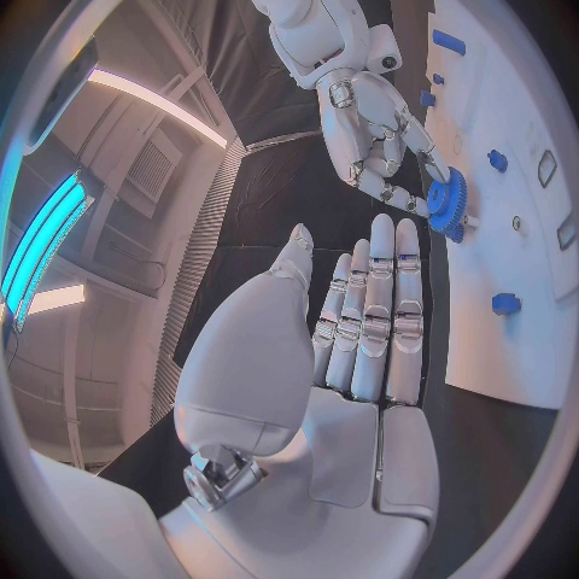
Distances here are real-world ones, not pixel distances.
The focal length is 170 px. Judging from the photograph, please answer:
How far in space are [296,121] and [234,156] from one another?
0.741 meters

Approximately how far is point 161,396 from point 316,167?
6.094 ft

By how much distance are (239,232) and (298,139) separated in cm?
71.9

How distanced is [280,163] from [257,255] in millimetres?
586

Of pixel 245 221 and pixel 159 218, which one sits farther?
pixel 159 218

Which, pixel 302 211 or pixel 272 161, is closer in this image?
pixel 302 211

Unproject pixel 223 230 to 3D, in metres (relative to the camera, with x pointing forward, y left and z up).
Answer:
(1.125, 0.506, 0.356)

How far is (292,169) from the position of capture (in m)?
0.979

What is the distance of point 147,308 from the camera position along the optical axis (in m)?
1.333

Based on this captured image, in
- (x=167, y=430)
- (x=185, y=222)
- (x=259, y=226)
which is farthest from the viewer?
(x=185, y=222)

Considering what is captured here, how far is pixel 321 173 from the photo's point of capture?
877 millimetres

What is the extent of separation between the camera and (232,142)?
151.6 cm

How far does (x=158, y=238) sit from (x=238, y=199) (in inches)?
46.16

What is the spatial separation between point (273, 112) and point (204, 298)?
1168 mm

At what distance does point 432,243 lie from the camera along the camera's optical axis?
8.86 inches

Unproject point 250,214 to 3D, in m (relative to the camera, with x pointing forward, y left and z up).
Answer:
(1.039, 0.281, 0.415)

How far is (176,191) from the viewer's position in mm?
1590

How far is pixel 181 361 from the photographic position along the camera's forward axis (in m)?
0.882

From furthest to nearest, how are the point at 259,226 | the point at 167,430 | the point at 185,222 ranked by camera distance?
the point at 185,222 > the point at 259,226 > the point at 167,430

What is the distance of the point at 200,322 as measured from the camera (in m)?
0.943

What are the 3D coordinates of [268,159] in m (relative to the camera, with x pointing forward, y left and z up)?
(1.108, 0.183, 0.809)

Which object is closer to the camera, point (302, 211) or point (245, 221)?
point (302, 211)

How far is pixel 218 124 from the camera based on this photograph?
6.232 feet
